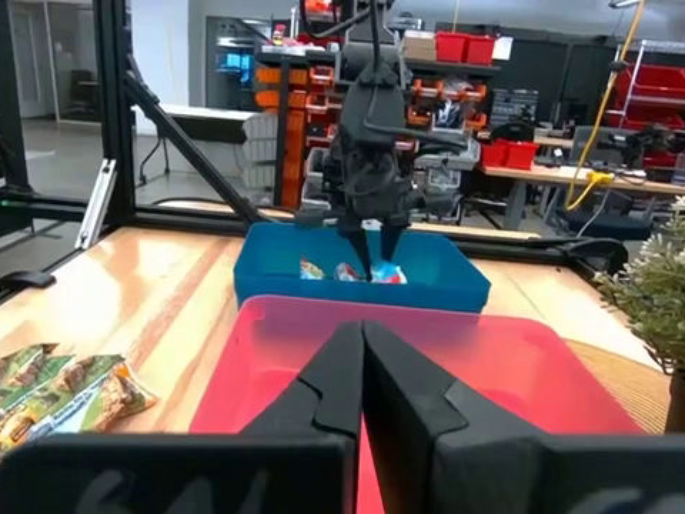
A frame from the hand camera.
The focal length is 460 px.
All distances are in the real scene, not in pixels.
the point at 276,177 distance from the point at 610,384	2.41 meters
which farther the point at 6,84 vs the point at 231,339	the point at 6,84
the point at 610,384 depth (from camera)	0.44 meters
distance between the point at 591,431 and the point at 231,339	0.25 meters
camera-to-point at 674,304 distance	0.28 meters
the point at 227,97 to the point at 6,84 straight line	2.00 meters
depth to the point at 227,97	4.23 meters
